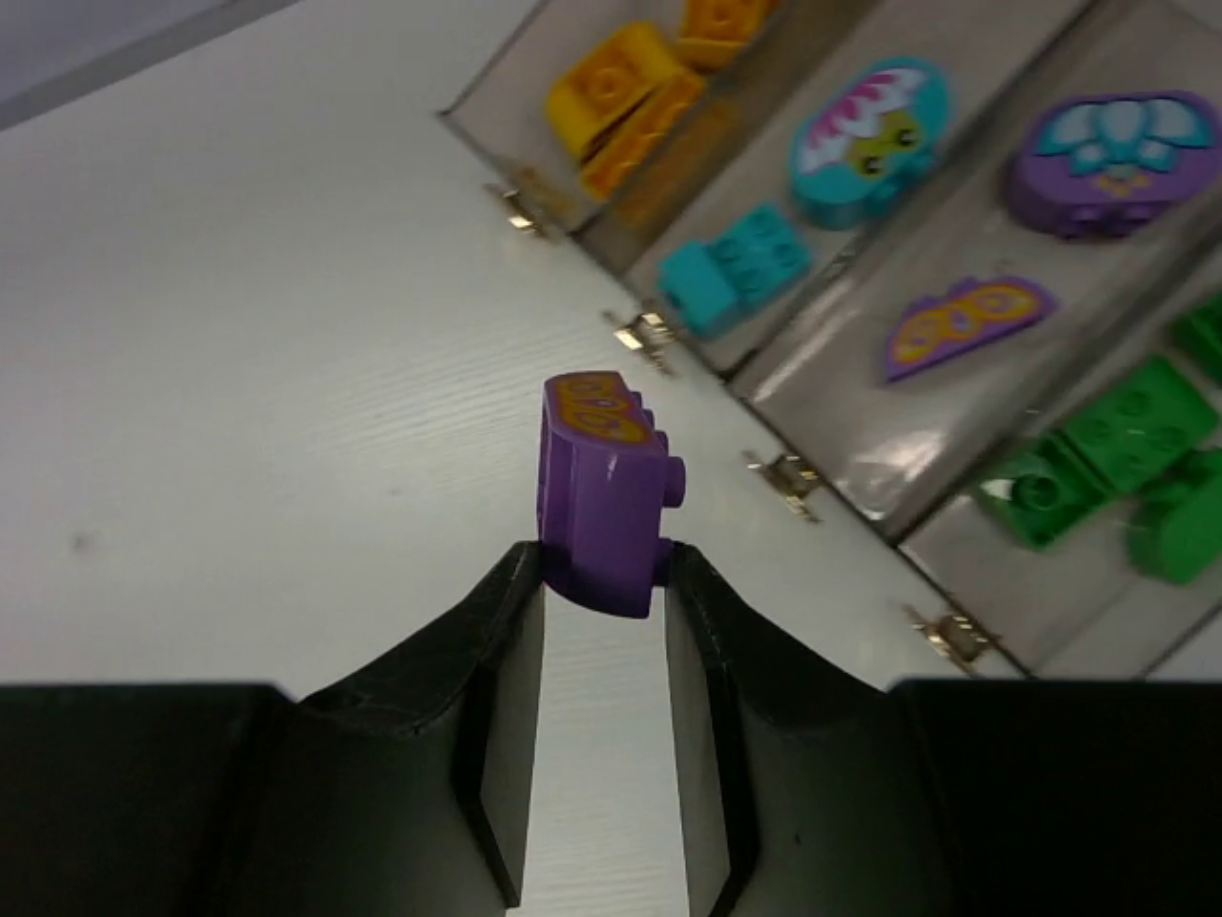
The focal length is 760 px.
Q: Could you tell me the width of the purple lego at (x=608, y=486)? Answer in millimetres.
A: 27 millimetres
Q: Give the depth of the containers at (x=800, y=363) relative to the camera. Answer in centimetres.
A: 31.6 centimetres
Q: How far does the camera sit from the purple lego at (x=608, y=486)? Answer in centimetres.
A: 13.2 centimetres
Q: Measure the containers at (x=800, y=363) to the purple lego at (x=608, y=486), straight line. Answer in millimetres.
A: 206 millimetres
